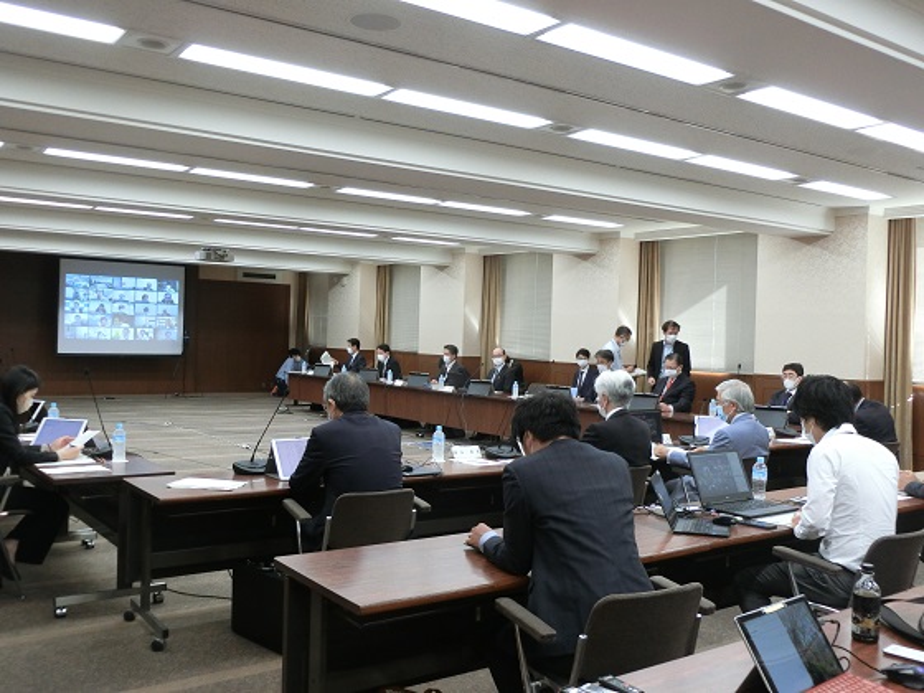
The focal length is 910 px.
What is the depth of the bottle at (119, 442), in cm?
480.6
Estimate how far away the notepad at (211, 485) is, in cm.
414.9
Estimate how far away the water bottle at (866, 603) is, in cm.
236.7
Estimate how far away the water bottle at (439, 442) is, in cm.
512.1
